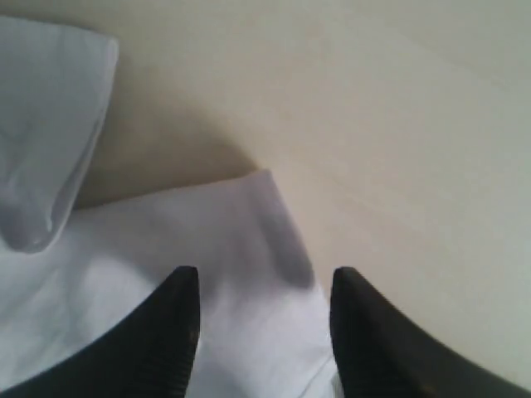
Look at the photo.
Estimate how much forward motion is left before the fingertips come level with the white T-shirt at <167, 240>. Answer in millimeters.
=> 27 millimeters or so.
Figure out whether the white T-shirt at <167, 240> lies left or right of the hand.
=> The answer is left.
